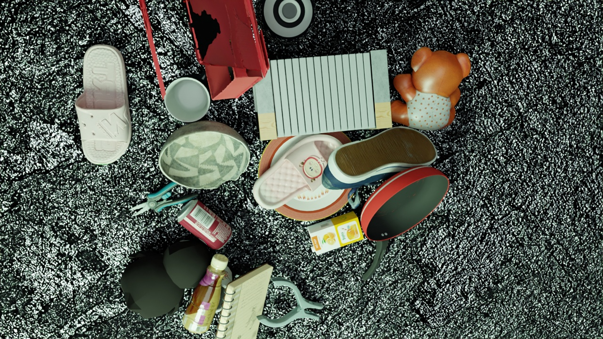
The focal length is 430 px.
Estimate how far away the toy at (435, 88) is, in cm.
92.8
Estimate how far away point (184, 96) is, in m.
0.81
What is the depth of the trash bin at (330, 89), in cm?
85.2
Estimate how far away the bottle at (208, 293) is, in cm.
89.4
